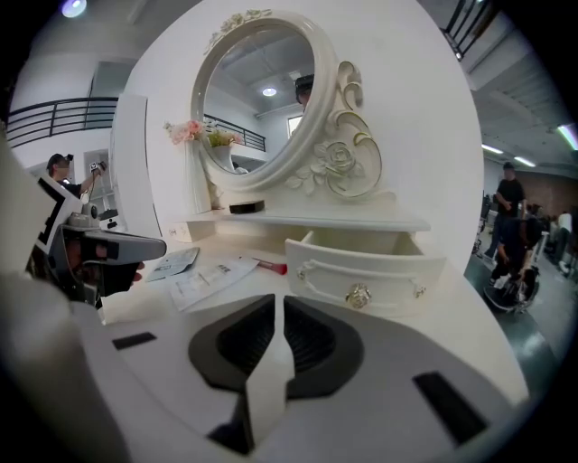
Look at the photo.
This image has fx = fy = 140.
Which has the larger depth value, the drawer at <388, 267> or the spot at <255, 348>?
The drawer at <388, 267> sits farther back.
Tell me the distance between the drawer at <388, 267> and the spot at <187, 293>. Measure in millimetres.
Estimated: 268 millimetres.
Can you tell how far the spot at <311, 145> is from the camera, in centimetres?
Its depth is about 26.3 centimetres.
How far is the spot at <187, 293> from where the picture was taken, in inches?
7.1 inches.
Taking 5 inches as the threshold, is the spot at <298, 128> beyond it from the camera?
yes
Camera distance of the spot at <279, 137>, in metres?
It's roughly 4.148 metres from the lens.
